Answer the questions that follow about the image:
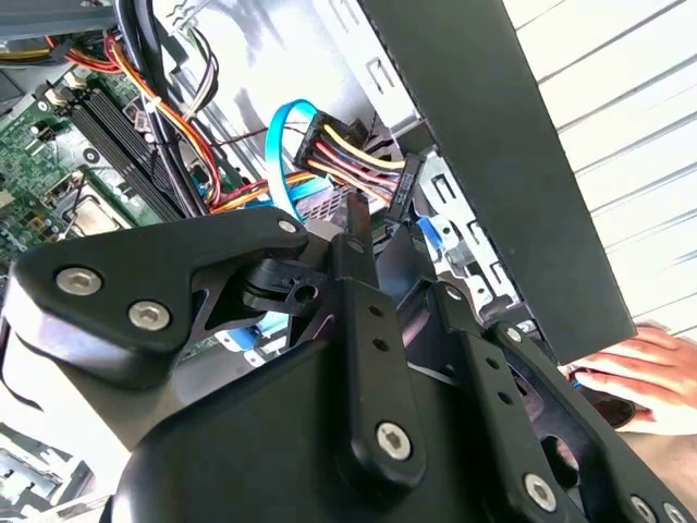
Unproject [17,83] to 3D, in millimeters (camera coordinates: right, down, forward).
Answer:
(-240, -128, 311)

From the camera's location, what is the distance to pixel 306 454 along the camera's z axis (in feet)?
0.21

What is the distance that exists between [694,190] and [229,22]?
365mm

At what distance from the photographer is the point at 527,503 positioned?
0.06m

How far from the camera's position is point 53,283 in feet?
0.21

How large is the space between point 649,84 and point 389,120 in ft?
0.82

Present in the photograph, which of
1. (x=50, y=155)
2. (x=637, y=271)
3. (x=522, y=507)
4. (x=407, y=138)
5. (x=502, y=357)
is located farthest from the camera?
(x=637, y=271)

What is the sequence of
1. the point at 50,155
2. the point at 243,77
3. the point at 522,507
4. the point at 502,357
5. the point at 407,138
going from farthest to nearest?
the point at 50,155
the point at 243,77
the point at 407,138
the point at 502,357
the point at 522,507

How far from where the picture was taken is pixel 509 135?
0.481 ft

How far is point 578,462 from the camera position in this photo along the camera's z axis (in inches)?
3.52

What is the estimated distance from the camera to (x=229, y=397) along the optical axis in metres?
0.07

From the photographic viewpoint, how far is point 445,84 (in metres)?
0.14

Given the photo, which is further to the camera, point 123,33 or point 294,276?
point 123,33

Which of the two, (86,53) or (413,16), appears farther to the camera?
(86,53)

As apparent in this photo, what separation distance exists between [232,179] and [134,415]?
29.6cm

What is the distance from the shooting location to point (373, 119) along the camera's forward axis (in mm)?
309

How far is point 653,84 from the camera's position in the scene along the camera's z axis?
0.29m

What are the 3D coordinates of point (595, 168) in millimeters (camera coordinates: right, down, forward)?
(190, -69, 327)

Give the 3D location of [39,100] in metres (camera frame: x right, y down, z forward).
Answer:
(-0.221, -0.114, 0.306)

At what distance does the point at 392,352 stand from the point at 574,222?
115mm

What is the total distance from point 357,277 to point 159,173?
0.891 feet

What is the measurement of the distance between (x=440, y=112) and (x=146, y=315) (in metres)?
0.11
